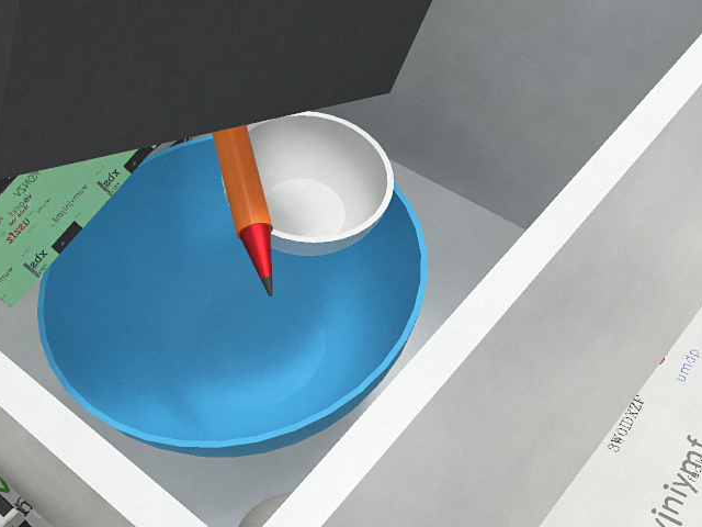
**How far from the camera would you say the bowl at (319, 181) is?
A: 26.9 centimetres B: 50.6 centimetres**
B

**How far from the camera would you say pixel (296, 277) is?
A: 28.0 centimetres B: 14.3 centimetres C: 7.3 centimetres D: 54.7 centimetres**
D

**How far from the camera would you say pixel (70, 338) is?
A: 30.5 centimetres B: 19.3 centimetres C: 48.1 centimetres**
C

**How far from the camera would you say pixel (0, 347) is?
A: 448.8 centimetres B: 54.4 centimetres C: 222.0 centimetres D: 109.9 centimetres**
B

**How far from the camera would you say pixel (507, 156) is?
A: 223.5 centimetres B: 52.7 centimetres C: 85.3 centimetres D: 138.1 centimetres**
B

